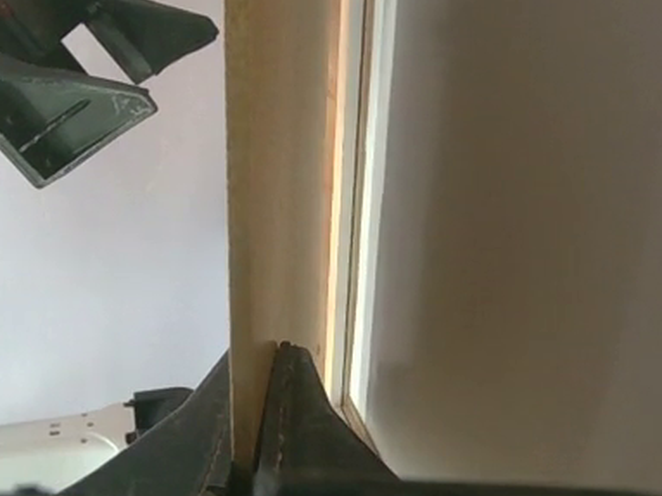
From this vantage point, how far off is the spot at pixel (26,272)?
It's about 0.86 m away.

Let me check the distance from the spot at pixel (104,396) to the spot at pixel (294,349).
~0.91 m

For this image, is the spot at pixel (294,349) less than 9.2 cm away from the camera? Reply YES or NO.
NO

